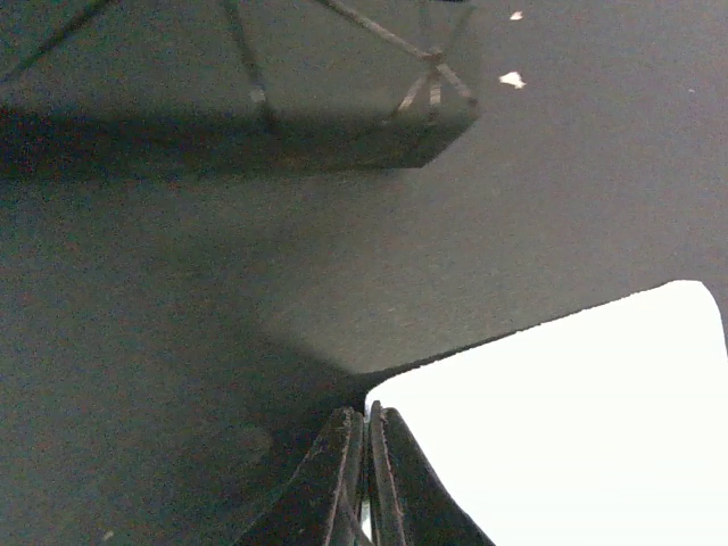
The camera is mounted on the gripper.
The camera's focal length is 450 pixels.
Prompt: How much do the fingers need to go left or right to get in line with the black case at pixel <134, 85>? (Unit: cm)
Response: Maybe 3.3 centimetres left.

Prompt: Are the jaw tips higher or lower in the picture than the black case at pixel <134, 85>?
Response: The jaw tips are lower in the picture.

